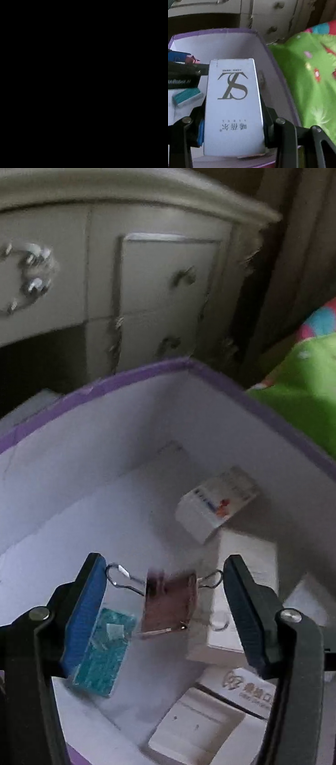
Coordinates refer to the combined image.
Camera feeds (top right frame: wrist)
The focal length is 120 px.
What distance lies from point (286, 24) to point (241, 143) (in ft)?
1.749

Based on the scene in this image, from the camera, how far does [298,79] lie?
22.3 centimetres

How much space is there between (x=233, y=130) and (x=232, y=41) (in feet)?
1.008

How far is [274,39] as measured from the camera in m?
0.537

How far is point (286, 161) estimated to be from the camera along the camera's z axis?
0.051 m

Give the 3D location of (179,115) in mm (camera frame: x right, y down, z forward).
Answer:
(-174, 86, 265)

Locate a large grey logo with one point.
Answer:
[228, 90]

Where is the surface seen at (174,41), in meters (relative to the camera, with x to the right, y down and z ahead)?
(-0.216, -0.113, 0.281)

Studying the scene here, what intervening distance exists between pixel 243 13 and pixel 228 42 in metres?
0.159

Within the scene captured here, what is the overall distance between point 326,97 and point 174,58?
302 mm

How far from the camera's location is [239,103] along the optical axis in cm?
9.3

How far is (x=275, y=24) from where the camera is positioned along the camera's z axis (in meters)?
0.470

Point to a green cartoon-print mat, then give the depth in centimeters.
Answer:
(323, 79), 24.8 centimeters

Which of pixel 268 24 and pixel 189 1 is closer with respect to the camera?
pixel 189 1

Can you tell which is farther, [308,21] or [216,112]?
[308,21]

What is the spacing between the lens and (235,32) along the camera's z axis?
1.065 feet

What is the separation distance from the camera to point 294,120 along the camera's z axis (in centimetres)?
19.4

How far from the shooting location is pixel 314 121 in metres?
0.190

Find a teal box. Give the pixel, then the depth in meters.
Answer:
(188, 97), 0.279 meters

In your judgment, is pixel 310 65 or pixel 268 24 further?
pixel 268 24

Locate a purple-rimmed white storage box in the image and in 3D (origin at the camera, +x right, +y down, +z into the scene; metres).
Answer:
(212, 32), at (-0.109, -0.142, 0.309)
